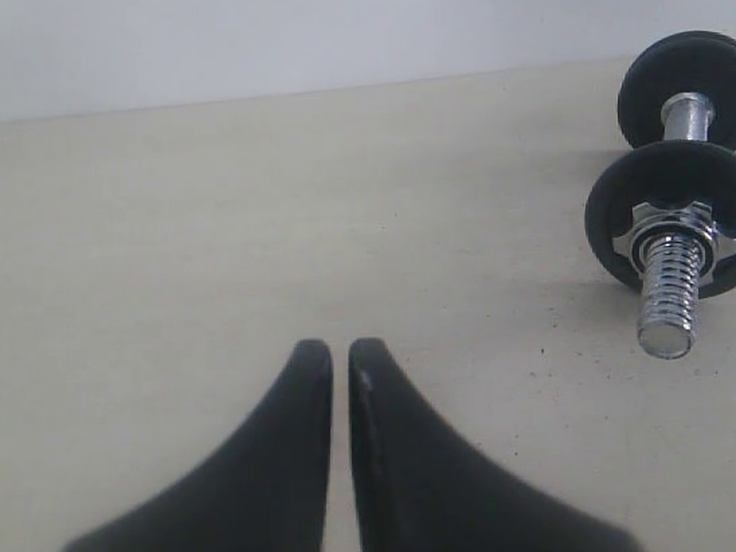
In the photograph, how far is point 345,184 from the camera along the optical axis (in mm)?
512

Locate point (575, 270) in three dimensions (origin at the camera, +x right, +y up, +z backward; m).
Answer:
(0.129, 0.004, -0.419)

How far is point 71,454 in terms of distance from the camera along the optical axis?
0.332 metres

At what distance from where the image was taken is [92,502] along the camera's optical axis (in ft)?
1.020

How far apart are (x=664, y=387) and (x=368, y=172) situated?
270 mm

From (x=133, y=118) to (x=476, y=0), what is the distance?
0.344 meters

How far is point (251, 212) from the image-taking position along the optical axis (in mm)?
489

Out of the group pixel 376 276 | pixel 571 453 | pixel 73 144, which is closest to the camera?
pixel 571 453

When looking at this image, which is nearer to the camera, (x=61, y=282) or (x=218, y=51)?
(x=61, y=282)

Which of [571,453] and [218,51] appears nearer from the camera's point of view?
[571,453]

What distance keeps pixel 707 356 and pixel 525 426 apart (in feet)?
0.358

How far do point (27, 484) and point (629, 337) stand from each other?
317mm

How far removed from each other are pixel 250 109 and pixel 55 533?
1.414 ft

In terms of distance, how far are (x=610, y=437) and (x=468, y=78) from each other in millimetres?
429

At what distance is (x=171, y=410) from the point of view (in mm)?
350

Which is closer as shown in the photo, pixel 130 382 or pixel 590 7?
pixel 130 382

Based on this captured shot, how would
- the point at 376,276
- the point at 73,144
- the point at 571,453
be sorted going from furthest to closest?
the point at 73,144
the point at 376,276
the point at 571,453

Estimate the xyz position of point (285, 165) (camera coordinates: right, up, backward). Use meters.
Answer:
(-0.069, 0.091, -0.541)

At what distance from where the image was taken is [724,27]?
66.1cm

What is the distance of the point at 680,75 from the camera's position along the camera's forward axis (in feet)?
1.475

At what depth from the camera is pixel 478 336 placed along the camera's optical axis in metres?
0.379

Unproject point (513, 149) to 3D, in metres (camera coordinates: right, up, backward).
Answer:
(0.119, 0.103, -0.539)

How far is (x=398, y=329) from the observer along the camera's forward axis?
38.6cm
